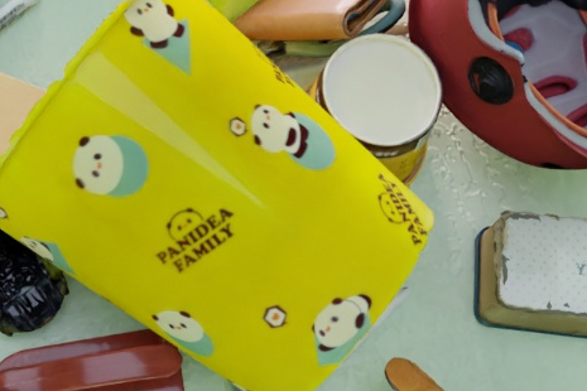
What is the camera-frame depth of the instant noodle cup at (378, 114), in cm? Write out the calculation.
Opposite edges: (326, 61), (425, 154)
True size across the view ≈ 10.8 cm
Size in pixels = √((425 − 326)² + (154 − 61)²) = 136 px
Focal length ≈ 1160 px
Depth = focal length × true size / size in pixels = 1160 × 10.8 / 136 = 92.1 cm
